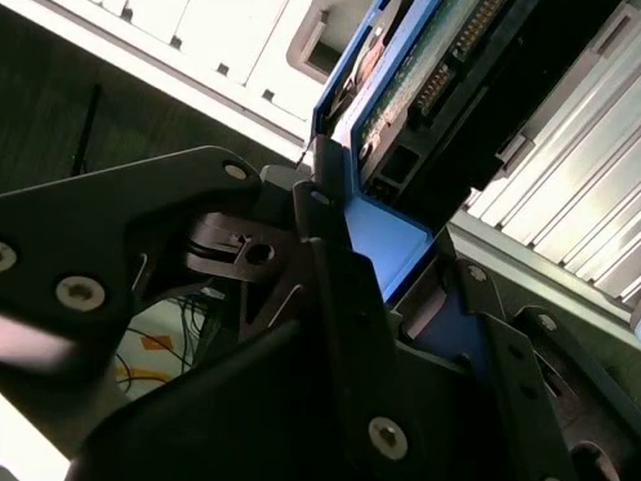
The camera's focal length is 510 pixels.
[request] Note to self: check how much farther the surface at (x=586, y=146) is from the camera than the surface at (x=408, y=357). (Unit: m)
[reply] 0.331m.
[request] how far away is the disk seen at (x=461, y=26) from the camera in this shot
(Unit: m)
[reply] 0.114m.
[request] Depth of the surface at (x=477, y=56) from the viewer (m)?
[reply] 0.113m.
